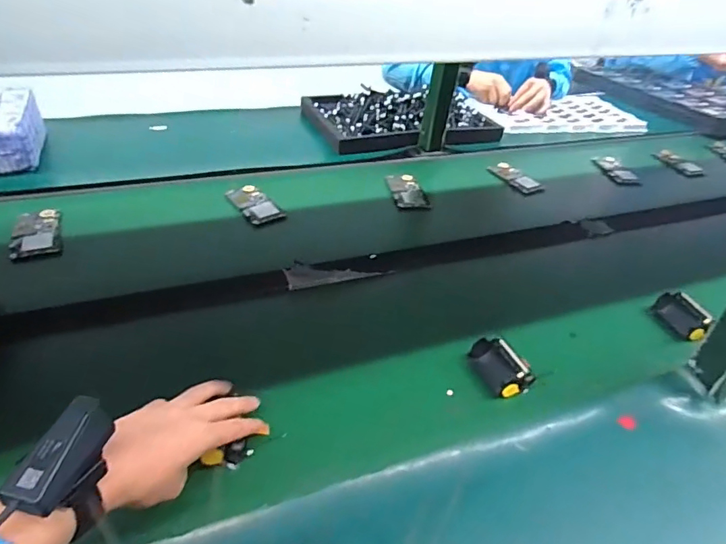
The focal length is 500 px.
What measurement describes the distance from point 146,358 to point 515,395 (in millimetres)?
456

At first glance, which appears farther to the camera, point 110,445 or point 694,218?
point 694,218

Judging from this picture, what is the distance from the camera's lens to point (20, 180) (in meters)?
1.02

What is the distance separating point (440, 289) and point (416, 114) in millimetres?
481

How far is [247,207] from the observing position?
0.85 m

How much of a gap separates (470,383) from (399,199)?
0.42 metres

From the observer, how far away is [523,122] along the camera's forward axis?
4.213 ft

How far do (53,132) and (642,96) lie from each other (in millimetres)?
1588

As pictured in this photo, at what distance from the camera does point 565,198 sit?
108.0cm

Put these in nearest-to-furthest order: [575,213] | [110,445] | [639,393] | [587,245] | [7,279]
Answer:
[110,445] < [639,393] < [7,279] < [587,245] < [575,213]

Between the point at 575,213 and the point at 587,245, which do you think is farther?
the point at 575,213

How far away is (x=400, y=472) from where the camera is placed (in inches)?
19.52

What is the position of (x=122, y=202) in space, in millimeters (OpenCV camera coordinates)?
(-542, -157, 1093)

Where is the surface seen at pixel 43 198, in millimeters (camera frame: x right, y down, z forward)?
(-682, -159, 1028)

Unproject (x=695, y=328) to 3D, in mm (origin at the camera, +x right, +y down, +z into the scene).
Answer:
(453, 75, 701)

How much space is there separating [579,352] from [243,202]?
582 mm

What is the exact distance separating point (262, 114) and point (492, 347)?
3.842 ft

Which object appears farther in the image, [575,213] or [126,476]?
[575,213]

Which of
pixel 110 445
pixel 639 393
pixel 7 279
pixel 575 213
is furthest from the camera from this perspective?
pixel 575 213

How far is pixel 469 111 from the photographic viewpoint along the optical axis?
3.903 feet

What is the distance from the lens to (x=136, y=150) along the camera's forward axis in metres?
1.27

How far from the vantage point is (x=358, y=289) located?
76.2cm

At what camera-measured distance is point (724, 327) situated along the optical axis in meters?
0.59
